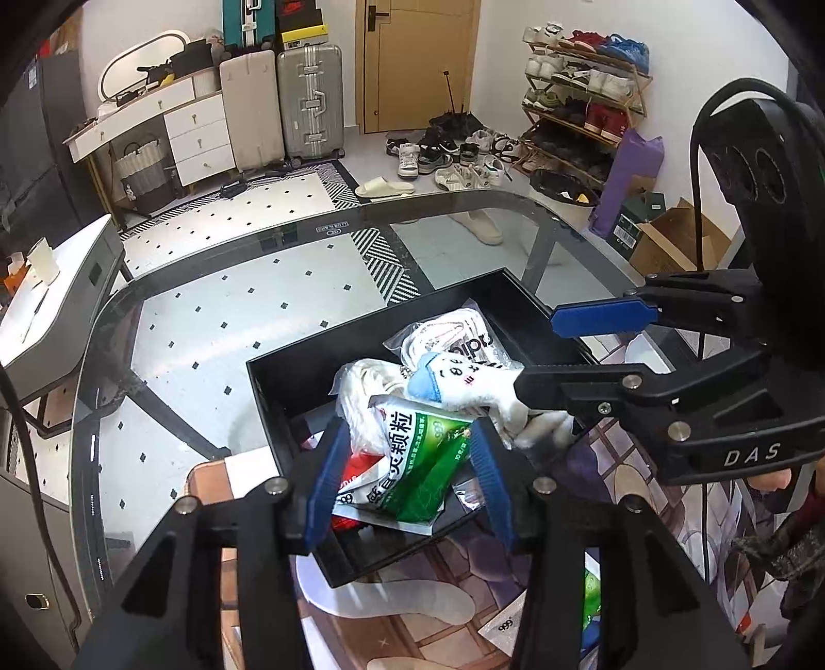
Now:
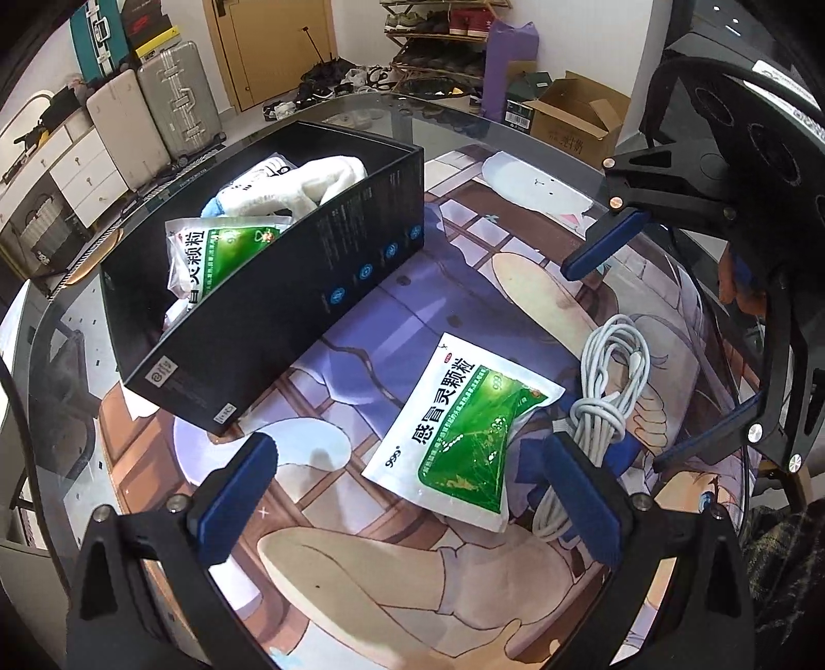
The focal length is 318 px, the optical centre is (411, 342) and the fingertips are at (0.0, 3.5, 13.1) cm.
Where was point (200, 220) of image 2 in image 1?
[409, 397]
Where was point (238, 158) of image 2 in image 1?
[436, 297]
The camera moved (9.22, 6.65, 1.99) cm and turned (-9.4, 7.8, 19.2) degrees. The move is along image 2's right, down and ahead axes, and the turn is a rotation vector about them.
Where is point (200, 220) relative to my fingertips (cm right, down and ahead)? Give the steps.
Same point in image 1: (409, 397)
Lens distortion: too large to triangulate
Depth by eye: about 12.4 cm
Right of the camera: about -10.5 cm
Down from the camera: about -6.1 cm
From the fingertips = (right, down, depth) - fingertips = (-10.5, -6.1, 12.4) - (0.0, 3.5, 13.1) = (-10.5, -9.6, -0.7) cm
Between the fingers? no
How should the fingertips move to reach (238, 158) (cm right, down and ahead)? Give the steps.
Same point in image 1: (436, 297)
Lens distortion: too large to triangulate
Depth by eye: about 16.3 cm
Right of the camera: about -11.6 cm
Down from the camera: about -12.3 cm
From the fingertips = (right, down, depth) - fingertips = (-11.6, -12.3, 16.3) - (0.0, 3.5, 13.1) = (-11.6, -15.8, 3.2) cm
Between the fingers? no
